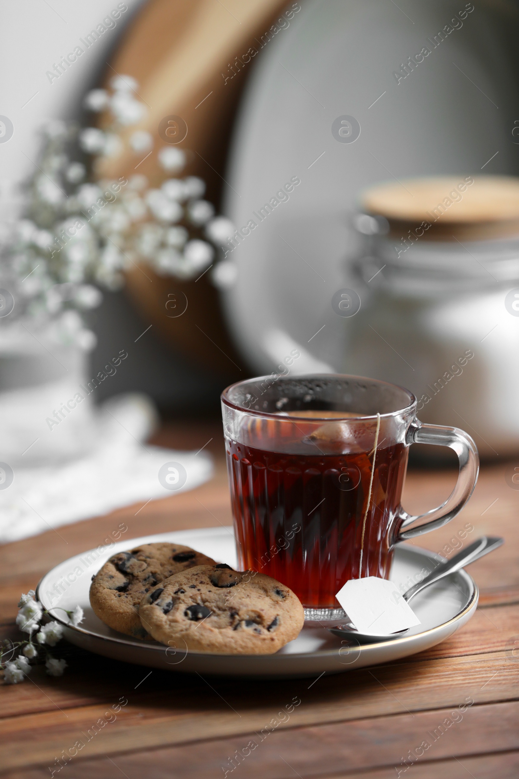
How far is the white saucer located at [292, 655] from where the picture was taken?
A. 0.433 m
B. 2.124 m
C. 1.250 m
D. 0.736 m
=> A. 0.433 m
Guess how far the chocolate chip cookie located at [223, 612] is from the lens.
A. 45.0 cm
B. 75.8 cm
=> A. 45.0 cm
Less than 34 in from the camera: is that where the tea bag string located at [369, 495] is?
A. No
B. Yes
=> B. Yes
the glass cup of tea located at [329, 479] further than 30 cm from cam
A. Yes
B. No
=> A. Yes
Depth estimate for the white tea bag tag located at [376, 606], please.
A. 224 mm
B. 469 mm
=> B. 469 mm
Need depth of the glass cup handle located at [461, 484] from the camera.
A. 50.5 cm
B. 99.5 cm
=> A. 50.5 cm
